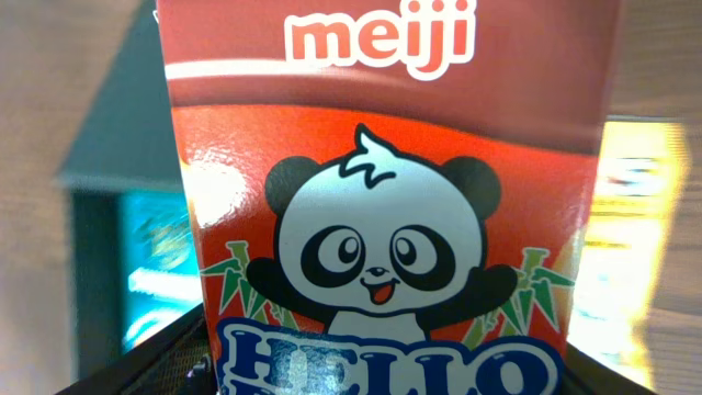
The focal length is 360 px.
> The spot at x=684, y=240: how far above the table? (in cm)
0.0 centimetres.
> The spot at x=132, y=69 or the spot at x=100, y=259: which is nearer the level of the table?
The spot at x=132, y=69.
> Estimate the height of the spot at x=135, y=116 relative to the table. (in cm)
5.9 centimetres.
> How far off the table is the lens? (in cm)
23.7 centimetres.
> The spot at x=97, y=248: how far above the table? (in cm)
6.6 centimetres.
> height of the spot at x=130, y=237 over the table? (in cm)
4.9 centimetres.
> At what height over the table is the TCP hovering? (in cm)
14.9 centimetres.
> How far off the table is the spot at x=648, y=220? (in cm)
1.9 centimetres.
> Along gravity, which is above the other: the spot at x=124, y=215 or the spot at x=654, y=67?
The spot at x=124, y=215.
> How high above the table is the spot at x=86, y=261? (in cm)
7.3 centimetres.
